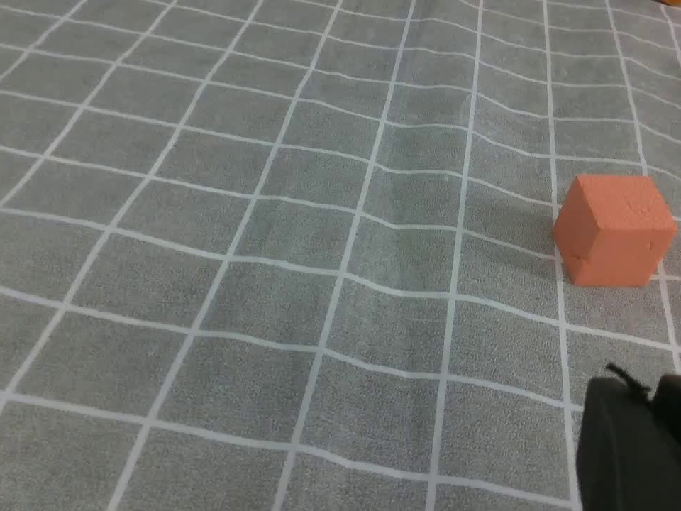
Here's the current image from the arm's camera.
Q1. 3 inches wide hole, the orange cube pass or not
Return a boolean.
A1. True

